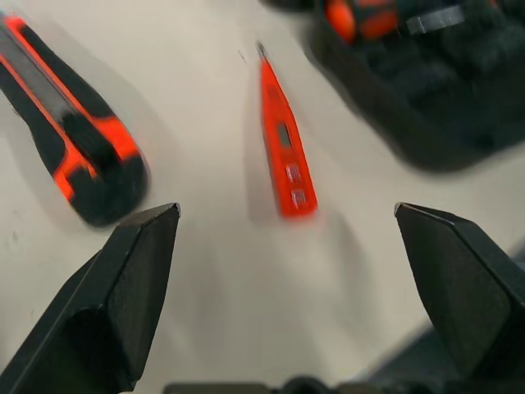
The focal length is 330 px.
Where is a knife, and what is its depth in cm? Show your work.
Location: (74, 156)
Opposite edges: (31, 133), (97, 92)
Span in the image = √((97 − 31)² + (133 − 92)²) = 78 px
Real span ≈ 3.6 cm
Depth = focal length × real span / span in the image = 330 × 3.6 / 78 = 15.2 cm
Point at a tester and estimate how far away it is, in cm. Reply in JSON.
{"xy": [283, 144], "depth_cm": 16.0}
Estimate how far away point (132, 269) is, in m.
0.07
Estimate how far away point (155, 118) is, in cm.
16.7
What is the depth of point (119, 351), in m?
0.06
